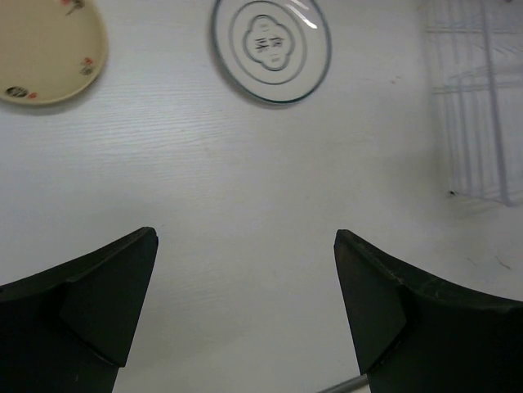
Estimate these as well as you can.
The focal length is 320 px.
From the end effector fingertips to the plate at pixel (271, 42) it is 15 inches.
